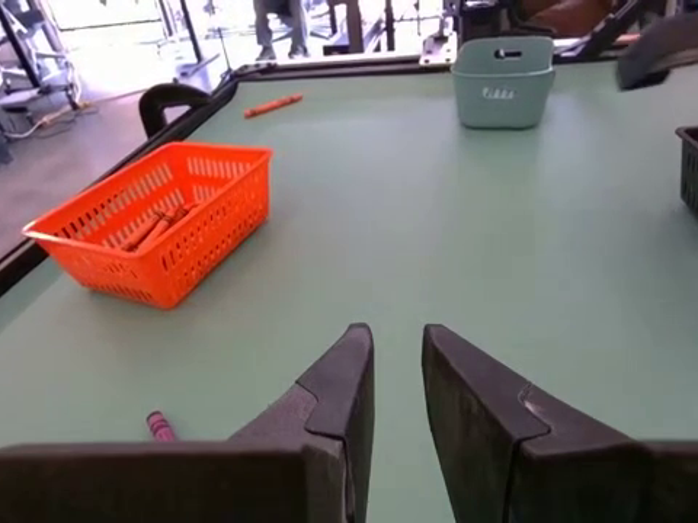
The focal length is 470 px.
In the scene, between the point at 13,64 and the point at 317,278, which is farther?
the point at 13,64

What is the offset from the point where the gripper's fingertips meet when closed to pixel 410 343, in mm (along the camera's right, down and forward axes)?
(27, 30, 179)

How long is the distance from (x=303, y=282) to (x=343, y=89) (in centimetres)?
48.0

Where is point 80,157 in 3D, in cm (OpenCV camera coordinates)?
(-167.6, -65.0, 294.3)

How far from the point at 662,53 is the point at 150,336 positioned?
1.164 ft

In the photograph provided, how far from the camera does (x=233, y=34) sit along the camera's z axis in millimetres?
3466

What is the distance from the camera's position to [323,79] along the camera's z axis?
2.602 ft

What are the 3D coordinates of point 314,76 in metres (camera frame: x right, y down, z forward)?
(-0.058, -0.316, 0.804)

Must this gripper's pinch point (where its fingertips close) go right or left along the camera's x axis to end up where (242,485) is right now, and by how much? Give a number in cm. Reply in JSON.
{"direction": "left", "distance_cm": 1.9}

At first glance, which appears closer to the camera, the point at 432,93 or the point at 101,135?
the point at 432,93

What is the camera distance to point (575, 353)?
0.873 feet

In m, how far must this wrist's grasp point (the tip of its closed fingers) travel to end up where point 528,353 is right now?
0.189

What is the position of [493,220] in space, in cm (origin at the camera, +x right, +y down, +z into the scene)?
(12.0, -3.4, 38.8)

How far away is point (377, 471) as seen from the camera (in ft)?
0.732

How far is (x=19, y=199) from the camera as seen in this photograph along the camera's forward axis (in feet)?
8.309

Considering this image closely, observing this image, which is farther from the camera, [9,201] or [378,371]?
[9,201]

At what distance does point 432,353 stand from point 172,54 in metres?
4.249

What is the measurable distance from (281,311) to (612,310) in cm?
21.5

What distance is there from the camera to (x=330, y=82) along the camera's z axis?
77.4 cm

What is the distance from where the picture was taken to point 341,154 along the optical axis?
0.534 m

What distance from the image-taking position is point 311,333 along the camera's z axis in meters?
0.306

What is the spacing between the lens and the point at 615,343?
26.8 cm

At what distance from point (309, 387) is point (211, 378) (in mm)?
230

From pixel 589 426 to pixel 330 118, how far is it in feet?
2.030

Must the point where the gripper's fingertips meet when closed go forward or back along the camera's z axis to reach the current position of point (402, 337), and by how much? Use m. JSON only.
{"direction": "forward", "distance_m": 0.184}

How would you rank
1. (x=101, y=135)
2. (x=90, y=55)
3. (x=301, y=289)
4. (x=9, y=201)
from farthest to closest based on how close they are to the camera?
(x=90, y=55) → (x=101, y=135) → (x=9, y=201) → (x=301, y=289)

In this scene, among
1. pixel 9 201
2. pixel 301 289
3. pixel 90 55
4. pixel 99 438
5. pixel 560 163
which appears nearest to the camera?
pixel 99 438
